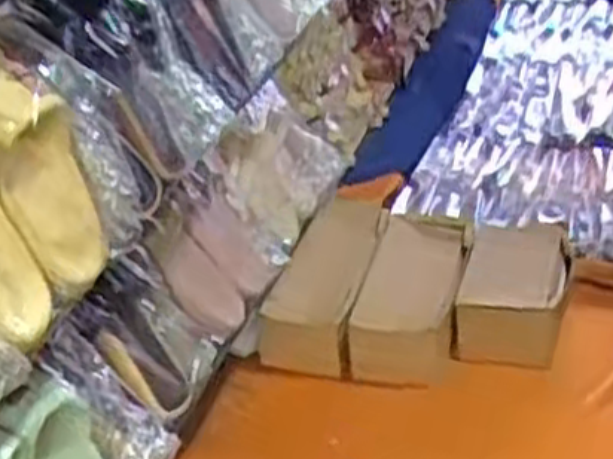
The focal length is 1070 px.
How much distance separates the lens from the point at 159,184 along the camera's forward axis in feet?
3.120

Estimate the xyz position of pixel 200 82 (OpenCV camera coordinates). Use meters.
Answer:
(-0.105, -0.145, 1.050)

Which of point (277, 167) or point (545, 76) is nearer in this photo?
point (277, 167)

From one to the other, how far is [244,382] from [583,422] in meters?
0.434

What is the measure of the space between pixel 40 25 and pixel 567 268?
30.99 inches

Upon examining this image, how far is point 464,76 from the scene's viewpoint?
2.006 meters

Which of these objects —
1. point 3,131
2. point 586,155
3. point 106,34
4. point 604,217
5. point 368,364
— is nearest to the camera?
point 3,131

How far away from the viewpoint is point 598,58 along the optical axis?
2108mm

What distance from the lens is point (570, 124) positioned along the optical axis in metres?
1.900

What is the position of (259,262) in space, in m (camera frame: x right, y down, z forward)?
(-0.055, 0.038, 1.247)

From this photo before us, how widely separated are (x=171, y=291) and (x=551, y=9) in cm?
153.4

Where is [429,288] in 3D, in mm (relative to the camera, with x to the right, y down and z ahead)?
(157, 76, 1391)

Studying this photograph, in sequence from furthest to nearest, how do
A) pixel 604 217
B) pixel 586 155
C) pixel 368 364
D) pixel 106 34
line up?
pixel 586 155, pixel 604 217, pixel 368 364, pixel 106 34

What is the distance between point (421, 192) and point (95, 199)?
2.840ft

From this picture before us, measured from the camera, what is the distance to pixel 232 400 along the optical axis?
1303 mm

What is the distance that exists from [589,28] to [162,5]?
4.901 feet

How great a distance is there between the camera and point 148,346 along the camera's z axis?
106.5cm

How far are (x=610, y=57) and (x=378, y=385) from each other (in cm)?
107.6

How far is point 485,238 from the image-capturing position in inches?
54.88

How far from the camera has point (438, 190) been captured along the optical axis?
162.9 cm

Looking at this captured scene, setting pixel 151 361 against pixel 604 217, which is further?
pixel 604 217

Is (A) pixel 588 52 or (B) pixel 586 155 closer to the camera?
(B) pixel 586 155

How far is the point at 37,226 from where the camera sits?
0.792 metres
